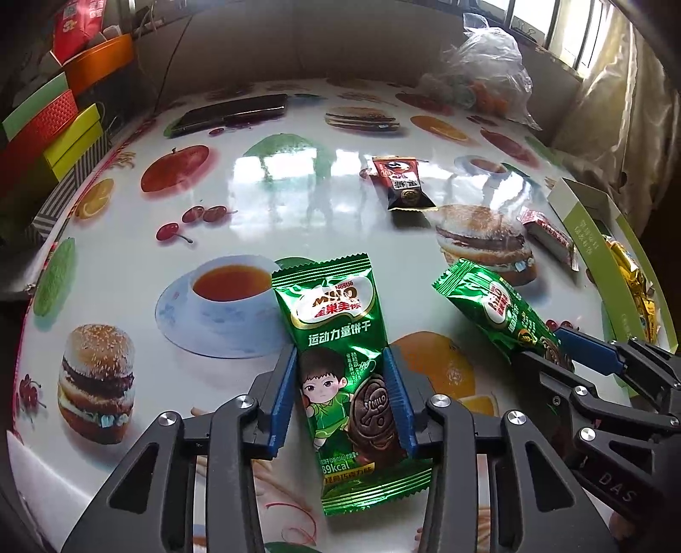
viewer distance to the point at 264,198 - 7.4 in
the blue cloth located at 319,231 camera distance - not visible
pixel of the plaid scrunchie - not in view
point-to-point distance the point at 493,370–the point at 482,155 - 10.1 in
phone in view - YES
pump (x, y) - pump not found
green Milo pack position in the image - 341,362
